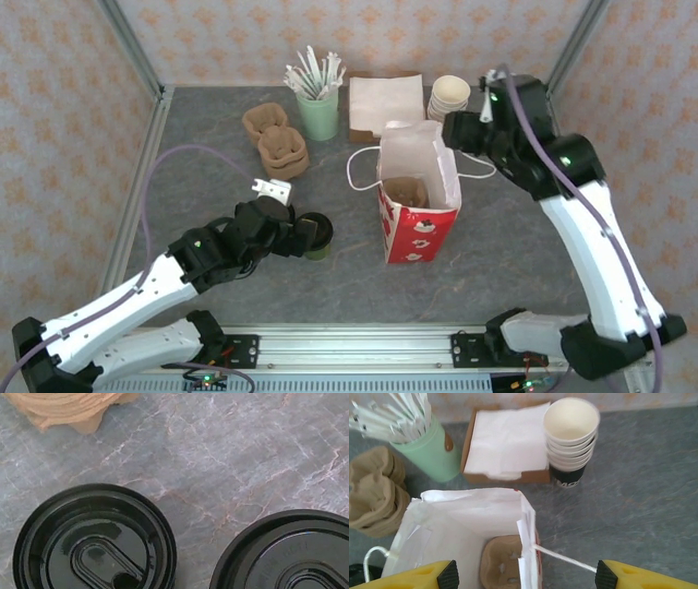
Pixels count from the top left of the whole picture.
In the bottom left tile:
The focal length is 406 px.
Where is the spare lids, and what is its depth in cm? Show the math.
Position in the image: (95, 562)
Opposite edges: (13, 564), (175, 564)
Size in the image = 175 - 13 = 162 px
Actual size ≈ 8.9 cm
Distance from the camera = focal length * actual size / size in the image = 406 * 8.9 / 162 = 22.3 cm
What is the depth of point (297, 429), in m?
0.330
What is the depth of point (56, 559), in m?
0.241
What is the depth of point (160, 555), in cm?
24.2
